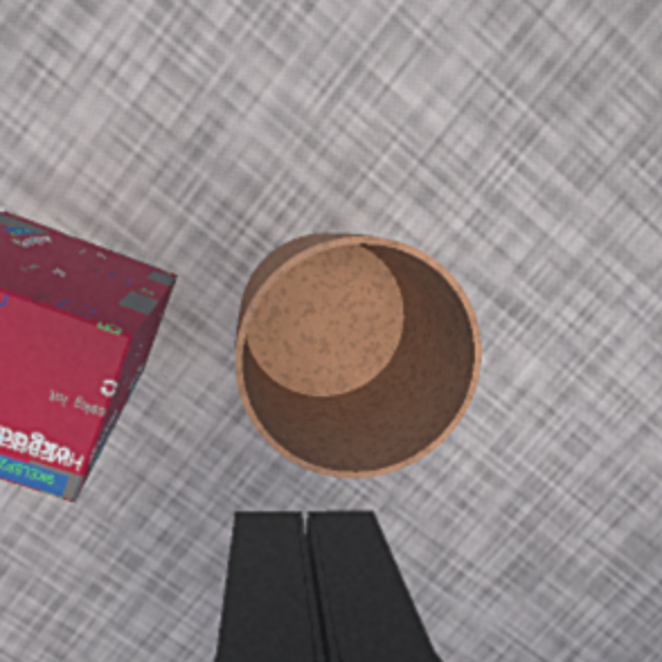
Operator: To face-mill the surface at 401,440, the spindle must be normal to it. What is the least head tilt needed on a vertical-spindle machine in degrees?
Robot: 89 degrees
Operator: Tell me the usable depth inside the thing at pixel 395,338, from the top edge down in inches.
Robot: 2.9 in
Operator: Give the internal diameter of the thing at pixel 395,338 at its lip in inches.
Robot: 2.7 in
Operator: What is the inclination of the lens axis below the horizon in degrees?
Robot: 76 degrees
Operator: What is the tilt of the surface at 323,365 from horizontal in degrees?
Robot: 0 degrees
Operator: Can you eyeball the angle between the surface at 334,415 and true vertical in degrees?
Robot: 2 degrees
